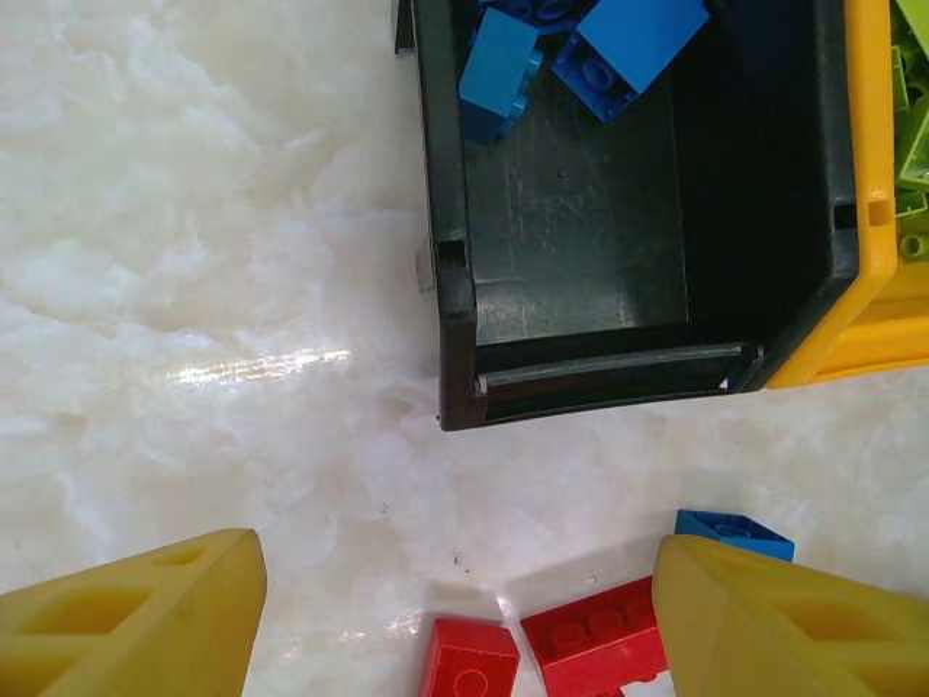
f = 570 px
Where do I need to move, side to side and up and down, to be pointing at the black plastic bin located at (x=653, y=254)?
Move the gripper 7.9 centimetres to the right and 0.6 centimetres up.

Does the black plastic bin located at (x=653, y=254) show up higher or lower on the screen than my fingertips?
The black plastic bin located at (x=653, y=254) is higher in the photo.

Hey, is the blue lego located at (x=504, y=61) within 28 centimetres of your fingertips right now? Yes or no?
Yes.

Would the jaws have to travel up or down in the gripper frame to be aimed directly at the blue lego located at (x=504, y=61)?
To aim directly at the blue lego located at (x=504, y=61), the end effector must shift, in its own frame, up.

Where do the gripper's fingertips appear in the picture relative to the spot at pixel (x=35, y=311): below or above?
In the picture, the gripper's fingertips are below the spot at pixel (x=35, y=311).

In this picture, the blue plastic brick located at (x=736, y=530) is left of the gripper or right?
Easy: right.

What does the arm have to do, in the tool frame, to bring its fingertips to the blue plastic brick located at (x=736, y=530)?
The TCP reaches the blue plastic brick located at (x=736, y=530) after a tool-frame translation of 11.2 centimetres to the right, 9.2 centimetres down and 10.5 centimetres forward.

